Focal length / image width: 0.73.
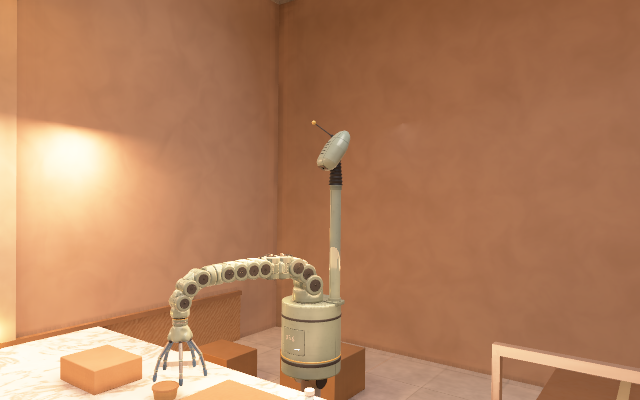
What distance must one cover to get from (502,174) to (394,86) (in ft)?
5.101

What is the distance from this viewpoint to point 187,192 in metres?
5.138

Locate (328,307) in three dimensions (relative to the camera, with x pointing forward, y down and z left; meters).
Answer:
(2.190, 0.497, -0.039)

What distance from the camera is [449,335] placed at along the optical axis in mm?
4946

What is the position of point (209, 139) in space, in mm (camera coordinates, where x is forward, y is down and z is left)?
(5375, -687, 1255)

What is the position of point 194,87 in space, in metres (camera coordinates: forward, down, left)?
(5.193, -1.234, 1.377)

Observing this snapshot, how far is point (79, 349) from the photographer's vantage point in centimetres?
246.4

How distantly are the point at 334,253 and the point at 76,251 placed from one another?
9.674ft

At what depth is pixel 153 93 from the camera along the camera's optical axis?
477.8 centimetres

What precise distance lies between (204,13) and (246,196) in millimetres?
2154

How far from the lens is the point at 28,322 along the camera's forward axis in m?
3.866

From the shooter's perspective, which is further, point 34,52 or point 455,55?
point 455,55

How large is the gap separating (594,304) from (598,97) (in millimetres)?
1820

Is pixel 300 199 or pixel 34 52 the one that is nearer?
pixel 34 52

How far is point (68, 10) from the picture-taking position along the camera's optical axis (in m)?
4.086

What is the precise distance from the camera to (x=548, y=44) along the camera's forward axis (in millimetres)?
4384

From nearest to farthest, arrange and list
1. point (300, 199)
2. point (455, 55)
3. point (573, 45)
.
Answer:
1. point (573, 45)
2. point (455, 55)
3. point (300, 199)

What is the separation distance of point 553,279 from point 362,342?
7.383ft

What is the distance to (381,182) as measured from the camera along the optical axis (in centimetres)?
541.2

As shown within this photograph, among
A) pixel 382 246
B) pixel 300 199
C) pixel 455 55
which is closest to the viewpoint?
pixel 455 55

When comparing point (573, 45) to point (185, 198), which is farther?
point (185, 198)

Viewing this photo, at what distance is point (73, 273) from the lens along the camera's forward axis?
4.156 meters

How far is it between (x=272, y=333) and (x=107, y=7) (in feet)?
13.407
